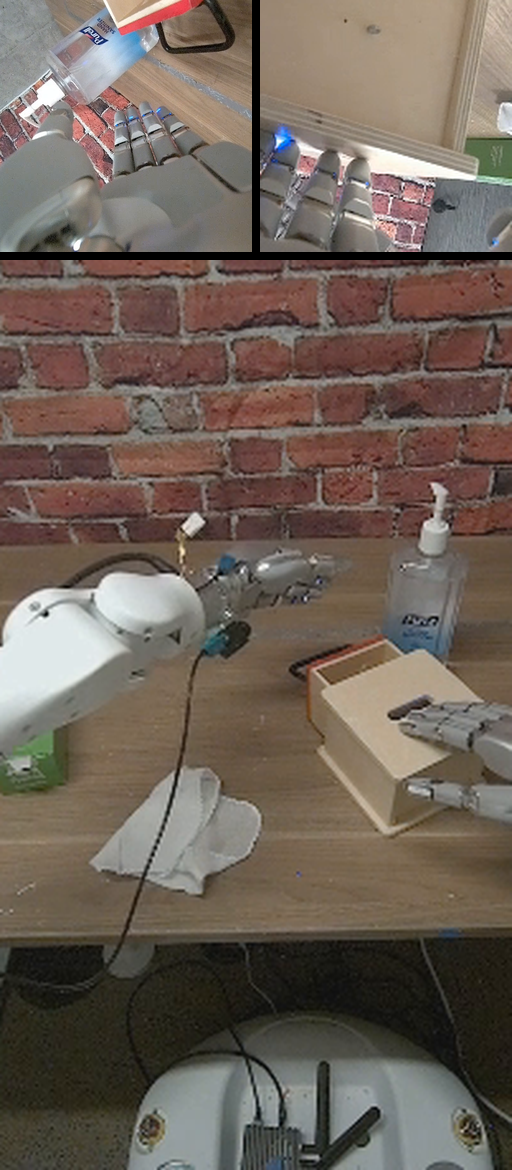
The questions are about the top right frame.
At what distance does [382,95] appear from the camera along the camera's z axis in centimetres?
15.9

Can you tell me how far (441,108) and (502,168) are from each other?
44.0 centimetres

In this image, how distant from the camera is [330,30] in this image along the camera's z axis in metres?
0.155

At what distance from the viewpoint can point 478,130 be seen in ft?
1.888

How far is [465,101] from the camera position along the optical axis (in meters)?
0.171

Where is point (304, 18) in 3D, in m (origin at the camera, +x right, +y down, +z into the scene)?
(-0.034, -0.041, 0.151)

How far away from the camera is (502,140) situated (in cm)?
57.7

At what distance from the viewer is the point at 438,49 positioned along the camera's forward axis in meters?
0.173

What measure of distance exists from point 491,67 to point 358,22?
0.682 ft

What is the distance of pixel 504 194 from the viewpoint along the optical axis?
2.281 m

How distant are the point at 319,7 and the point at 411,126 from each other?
0.202 feet

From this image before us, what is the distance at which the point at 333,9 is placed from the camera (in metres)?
0.156

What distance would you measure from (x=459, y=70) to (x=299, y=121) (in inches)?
3.11

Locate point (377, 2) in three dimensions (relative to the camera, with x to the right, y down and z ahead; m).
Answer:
(-0.004, -0.050, 0.165)

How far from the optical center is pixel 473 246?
2.288m

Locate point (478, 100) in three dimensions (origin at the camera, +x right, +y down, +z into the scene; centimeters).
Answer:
(10.5, -2.7, 43.2)

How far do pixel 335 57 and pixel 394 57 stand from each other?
27 millimetres
